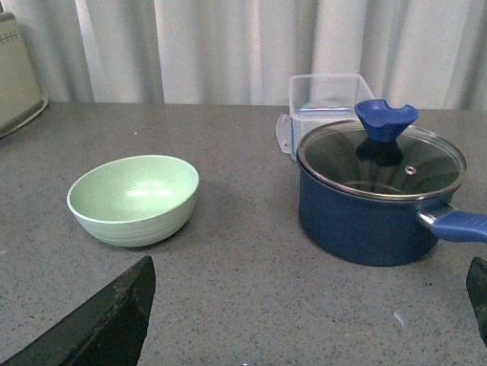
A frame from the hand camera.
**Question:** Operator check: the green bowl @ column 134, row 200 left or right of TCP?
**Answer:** Left

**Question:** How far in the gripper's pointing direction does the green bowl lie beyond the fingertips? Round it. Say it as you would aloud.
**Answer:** Thirty centimetres

